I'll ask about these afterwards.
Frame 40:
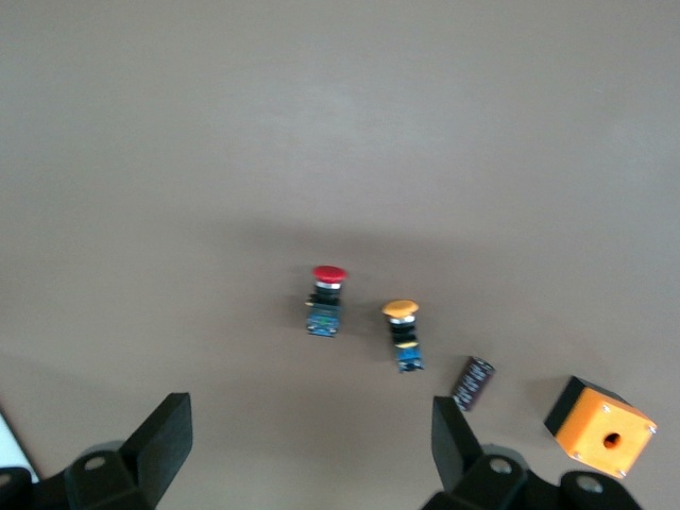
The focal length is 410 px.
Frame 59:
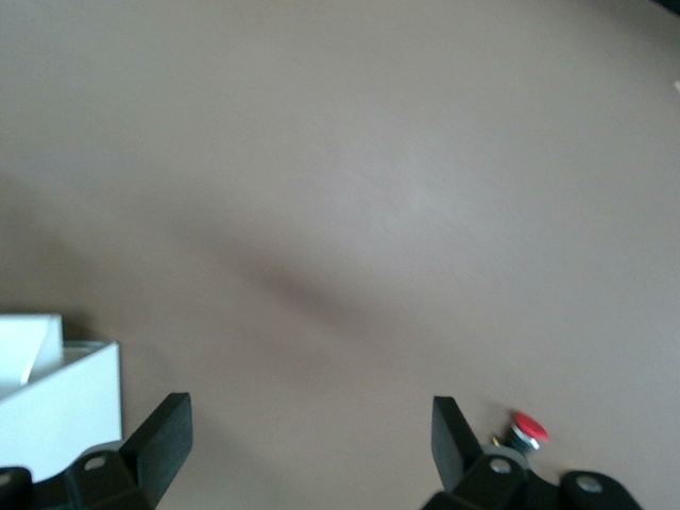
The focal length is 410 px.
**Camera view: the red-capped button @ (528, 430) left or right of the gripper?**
right

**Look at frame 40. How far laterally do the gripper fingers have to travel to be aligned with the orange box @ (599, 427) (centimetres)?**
right by 30.7

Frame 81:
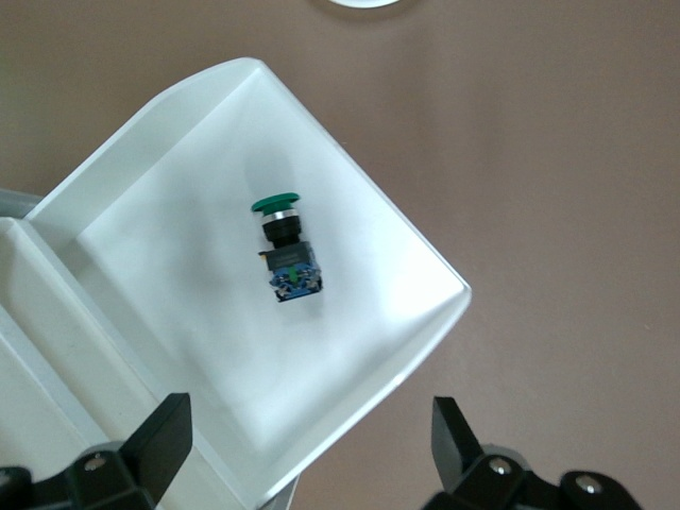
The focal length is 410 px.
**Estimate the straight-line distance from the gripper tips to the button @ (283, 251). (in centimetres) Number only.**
16.2

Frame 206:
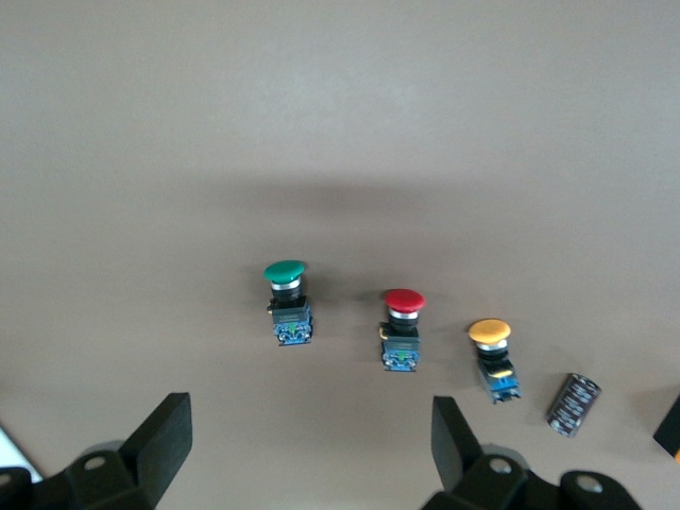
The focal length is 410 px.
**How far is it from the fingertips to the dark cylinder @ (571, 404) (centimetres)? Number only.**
37.9

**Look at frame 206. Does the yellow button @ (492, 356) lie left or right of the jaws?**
right

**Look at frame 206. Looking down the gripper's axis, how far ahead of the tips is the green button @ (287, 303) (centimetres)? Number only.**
23.2

